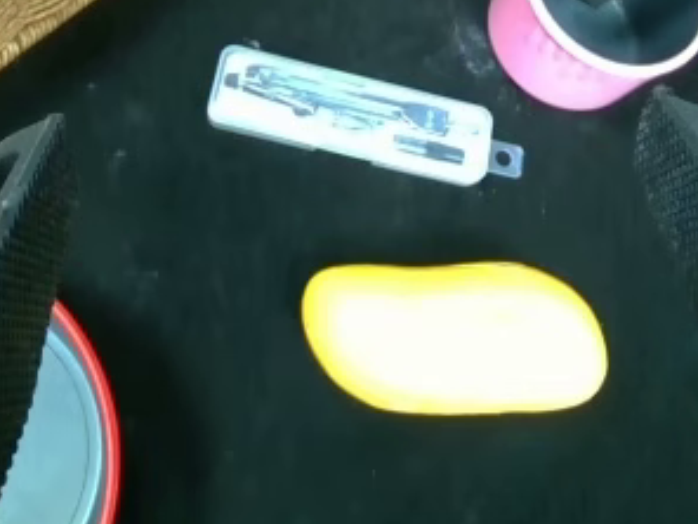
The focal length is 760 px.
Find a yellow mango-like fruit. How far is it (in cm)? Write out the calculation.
Location: (463, 338)
Edges: (310, 341), (602, 336)
Size in the image = √((602 − 310)² + (341 − 336)²) = 292 px
Actual size ≈ 11.3 cm
Distance = focal length × actual size / size in the image = 760 × 11.3 / 292 = 29.4 cm
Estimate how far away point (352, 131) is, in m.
0.333
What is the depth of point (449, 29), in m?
0.369
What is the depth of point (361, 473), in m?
0.301
